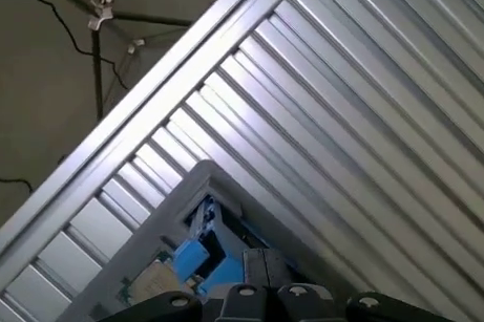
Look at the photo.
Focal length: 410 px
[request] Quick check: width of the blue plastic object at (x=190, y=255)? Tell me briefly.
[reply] Approximately 1.6 centimetres.
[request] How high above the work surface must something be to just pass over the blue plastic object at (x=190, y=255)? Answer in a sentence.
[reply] Its top is 16.7 centimetres up.
